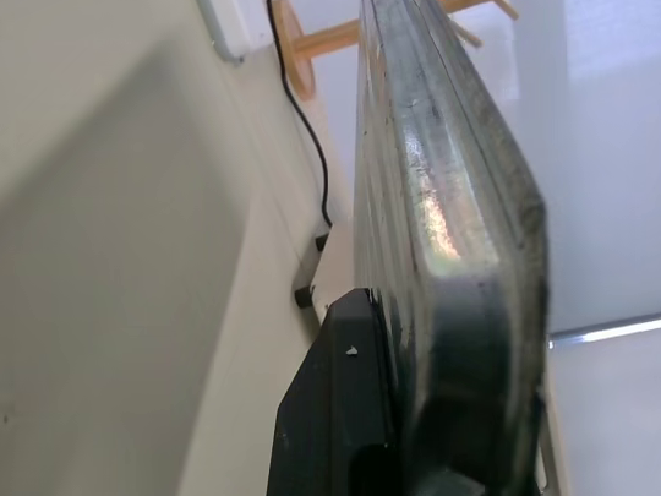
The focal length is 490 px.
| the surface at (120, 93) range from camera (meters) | 0.217 |
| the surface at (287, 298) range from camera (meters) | 0.382 |
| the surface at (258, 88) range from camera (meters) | 0.441 |
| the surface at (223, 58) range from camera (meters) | 0.363 |
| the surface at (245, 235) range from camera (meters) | 0.325 |
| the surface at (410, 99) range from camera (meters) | 0.073 |
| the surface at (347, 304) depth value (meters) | 0.092 |
